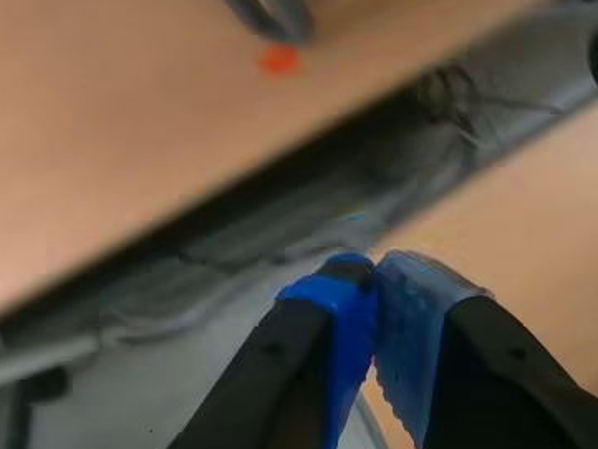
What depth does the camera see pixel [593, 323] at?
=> 379 mm.
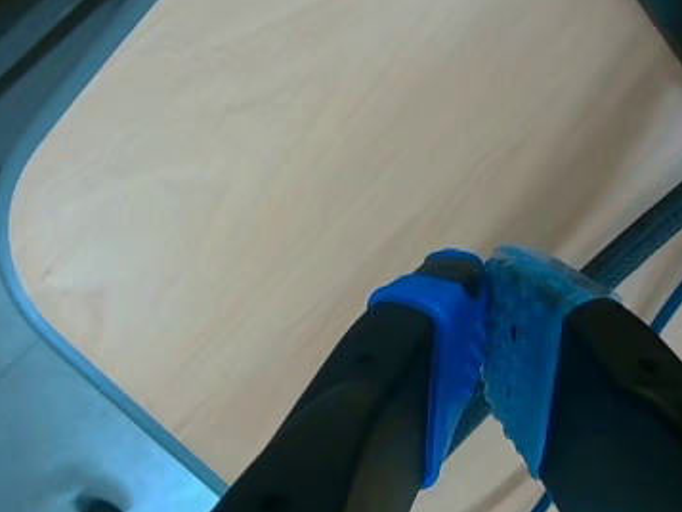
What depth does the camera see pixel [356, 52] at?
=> 258 mm.
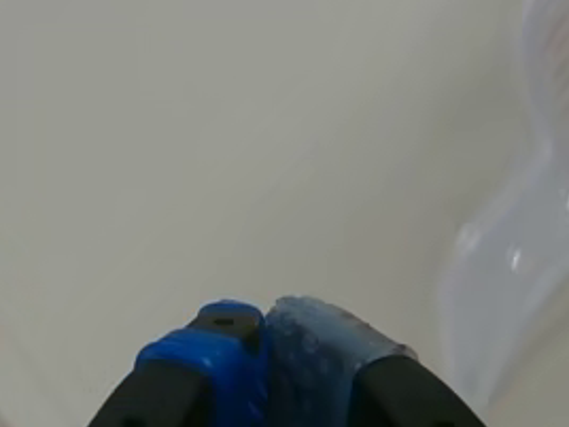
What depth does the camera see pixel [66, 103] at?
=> 356 mm.
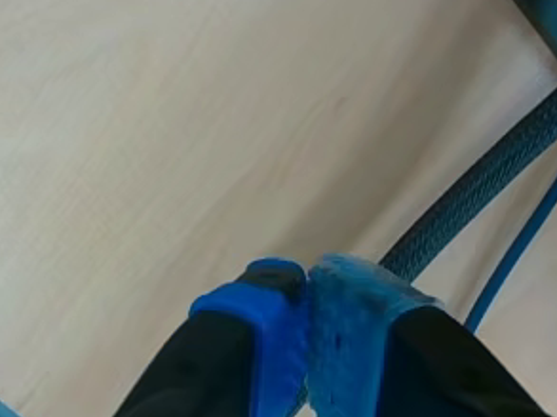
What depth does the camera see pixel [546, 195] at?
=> 282 mm.
